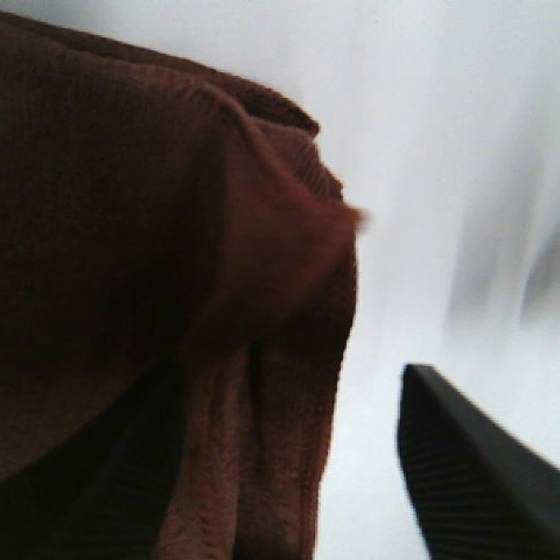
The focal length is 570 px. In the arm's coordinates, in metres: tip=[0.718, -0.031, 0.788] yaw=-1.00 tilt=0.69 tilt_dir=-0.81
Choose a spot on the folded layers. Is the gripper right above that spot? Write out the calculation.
Folded layers: at (99, 257)
Spot straight below the gripper: (165, 328)
Gap right in the image ≈ -0.025 m
Gap up in the image ≈ 0.028 m
Image right, in the arm's axes = (cos(yaw), sin(yaw)) = (cos(-1.00), sin(-1.00)) = (0.540, -0.841)
Image up, in the arm's axes = (-sin(yaw), cos(yaw)) = (0.841, 0.540)
Move = gap right × image right + gap up × image up = -0.025 × (0.540, -0.841) + 0.028 × (0.841, 0.540) = (0.010, 0.036) m
New position = tip + move = (0.718, -0.031) + (0.010, 0.036) = (0.728, 0.005) m
Length of the move = √(0.010² + 0.036²) = 0.037 m
Lined up (within 0.02 m)? 0.037 ≥ 0.02, so no
